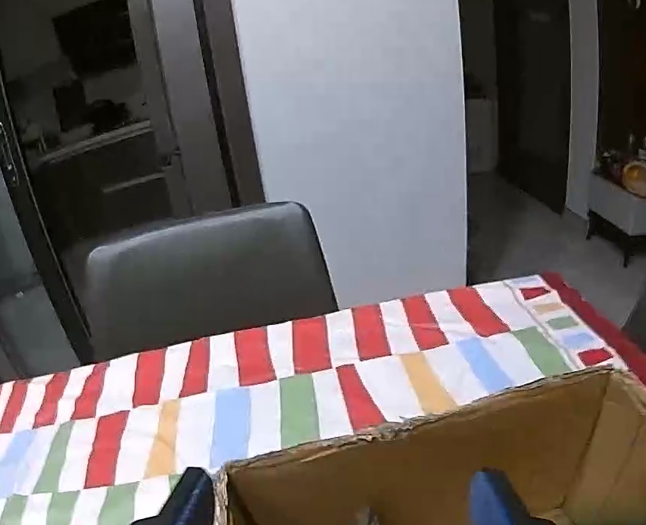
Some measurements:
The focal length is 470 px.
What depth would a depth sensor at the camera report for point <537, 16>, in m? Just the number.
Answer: 2.42
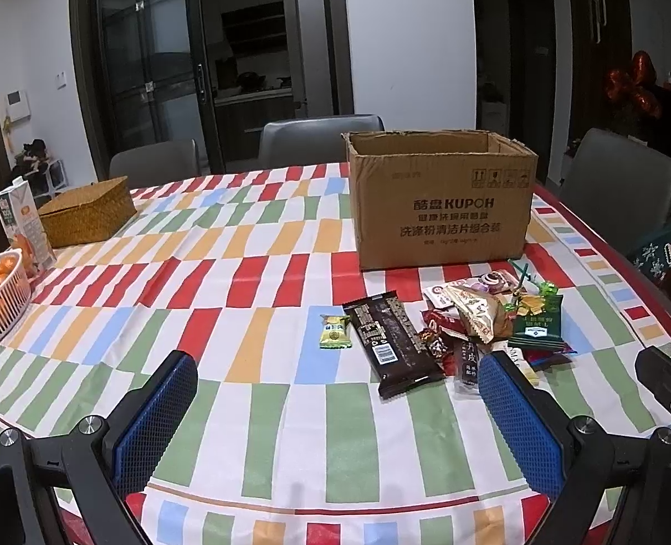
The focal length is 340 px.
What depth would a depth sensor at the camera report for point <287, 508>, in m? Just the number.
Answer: 0.20
